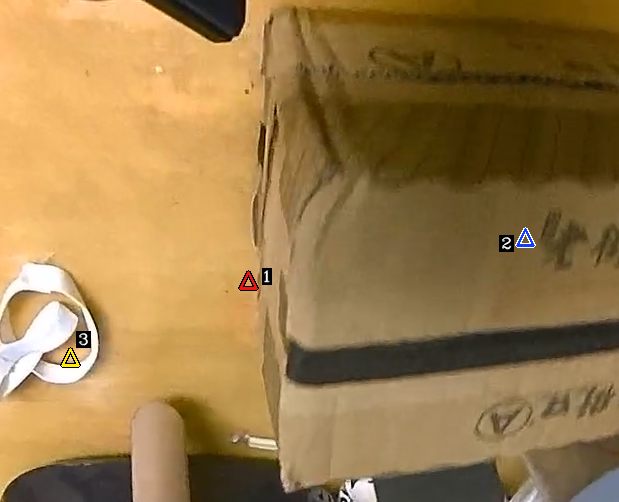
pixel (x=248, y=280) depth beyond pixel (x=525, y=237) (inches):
8
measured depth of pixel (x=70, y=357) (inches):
16
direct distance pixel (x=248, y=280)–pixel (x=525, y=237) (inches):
9
